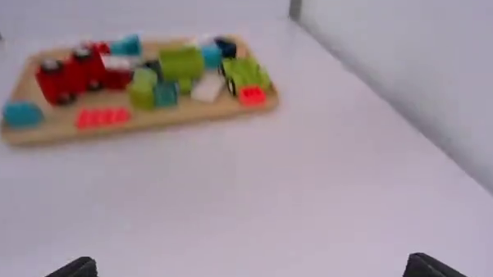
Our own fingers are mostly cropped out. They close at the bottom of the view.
Looking down the gripper's axis, the fingertips are behind the block near (20, 114) by 317 millimeters.
To reach the block near (20, 114), the hand has to go left.
